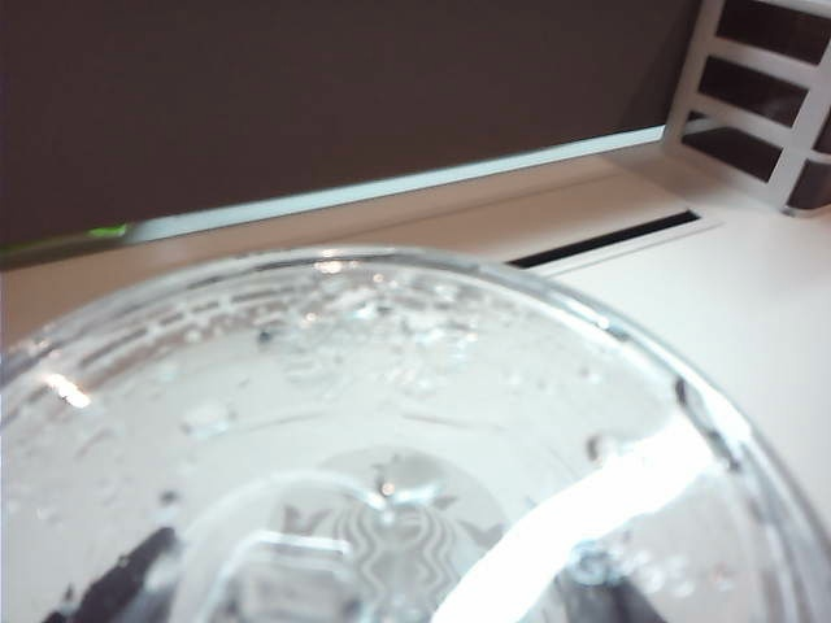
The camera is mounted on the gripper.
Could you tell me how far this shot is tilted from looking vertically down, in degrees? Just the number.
52
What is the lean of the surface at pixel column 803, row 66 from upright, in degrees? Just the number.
3
